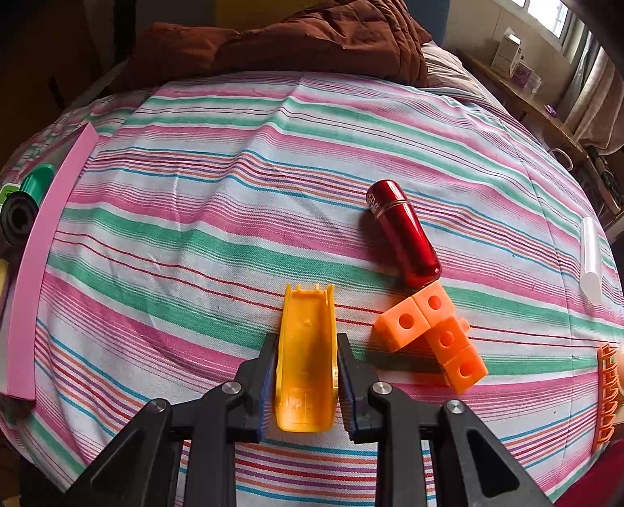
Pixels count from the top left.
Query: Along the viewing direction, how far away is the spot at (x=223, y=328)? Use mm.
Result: 120
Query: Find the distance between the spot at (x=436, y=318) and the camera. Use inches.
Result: 4.4
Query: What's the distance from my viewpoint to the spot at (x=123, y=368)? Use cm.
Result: 9.8
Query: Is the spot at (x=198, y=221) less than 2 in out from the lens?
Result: nope
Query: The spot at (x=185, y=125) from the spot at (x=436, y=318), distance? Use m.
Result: 0.268
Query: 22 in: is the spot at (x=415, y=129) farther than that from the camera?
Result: nope
